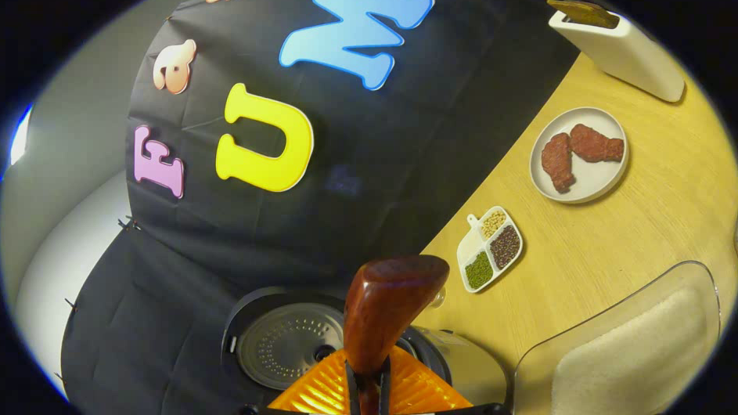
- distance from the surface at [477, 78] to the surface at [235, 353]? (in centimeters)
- 80.5 cm
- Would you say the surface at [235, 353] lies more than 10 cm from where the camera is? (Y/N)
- Y
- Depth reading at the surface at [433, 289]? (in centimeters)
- 7.7 cm
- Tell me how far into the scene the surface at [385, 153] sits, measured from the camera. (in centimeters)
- 65.7 cm
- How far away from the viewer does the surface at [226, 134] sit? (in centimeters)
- 66.5 cm
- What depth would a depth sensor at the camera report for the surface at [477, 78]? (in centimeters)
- 51.2 cm
